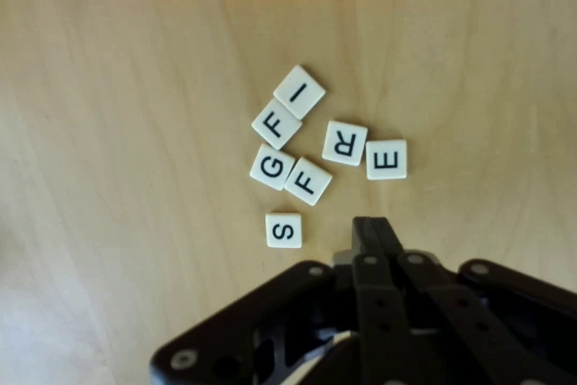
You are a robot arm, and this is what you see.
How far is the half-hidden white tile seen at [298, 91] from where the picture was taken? 18.4 cm
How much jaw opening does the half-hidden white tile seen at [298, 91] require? 1.8 cm
